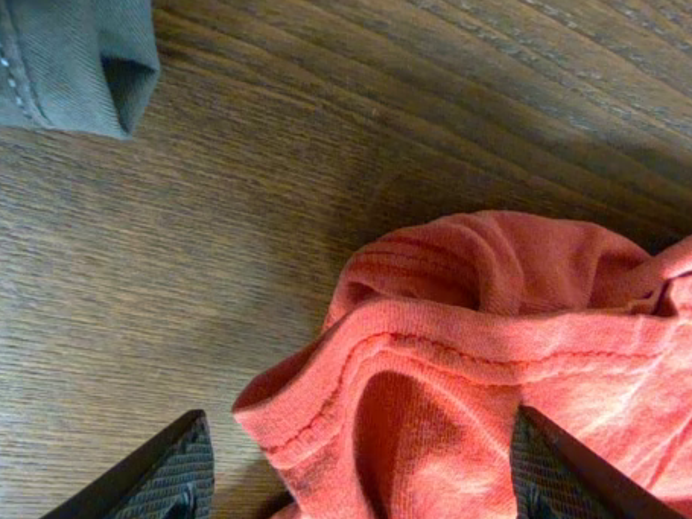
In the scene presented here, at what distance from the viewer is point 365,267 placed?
4.28 inches

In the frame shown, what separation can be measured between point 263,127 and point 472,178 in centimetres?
5.1

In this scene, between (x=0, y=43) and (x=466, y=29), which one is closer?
(x=0, y=43)

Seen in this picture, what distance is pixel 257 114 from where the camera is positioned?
0.104m

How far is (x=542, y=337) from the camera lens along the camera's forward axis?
0.093m

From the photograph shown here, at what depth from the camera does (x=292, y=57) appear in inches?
3.91

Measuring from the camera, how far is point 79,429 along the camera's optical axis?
0.136 metres

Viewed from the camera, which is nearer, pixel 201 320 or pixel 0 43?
pixel 0 43

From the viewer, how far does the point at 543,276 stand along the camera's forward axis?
0.342 feet

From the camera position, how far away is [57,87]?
0.072m

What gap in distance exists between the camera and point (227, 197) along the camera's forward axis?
11.1cm

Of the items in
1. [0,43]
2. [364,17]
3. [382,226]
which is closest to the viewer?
[0,43]

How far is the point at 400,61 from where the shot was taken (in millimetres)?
103

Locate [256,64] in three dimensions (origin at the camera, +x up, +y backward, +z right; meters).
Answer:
(0.039, -0.099, -0.018)

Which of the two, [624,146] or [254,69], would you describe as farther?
[624,146]

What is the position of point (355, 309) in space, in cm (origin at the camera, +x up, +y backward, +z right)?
(-0.9, -9.1, 0.2)

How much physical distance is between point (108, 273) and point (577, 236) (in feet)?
0.358

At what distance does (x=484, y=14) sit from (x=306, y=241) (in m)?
0.063

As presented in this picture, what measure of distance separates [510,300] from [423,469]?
39mm

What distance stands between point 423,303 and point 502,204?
0.157 ft

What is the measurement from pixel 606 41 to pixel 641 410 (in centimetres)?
9.6

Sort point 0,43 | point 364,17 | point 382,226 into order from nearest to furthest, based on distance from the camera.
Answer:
point 0,43 → point 364,17 → point 382,226

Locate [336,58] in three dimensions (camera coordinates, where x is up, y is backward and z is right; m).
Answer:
(0.041, -0.101, -0.002)
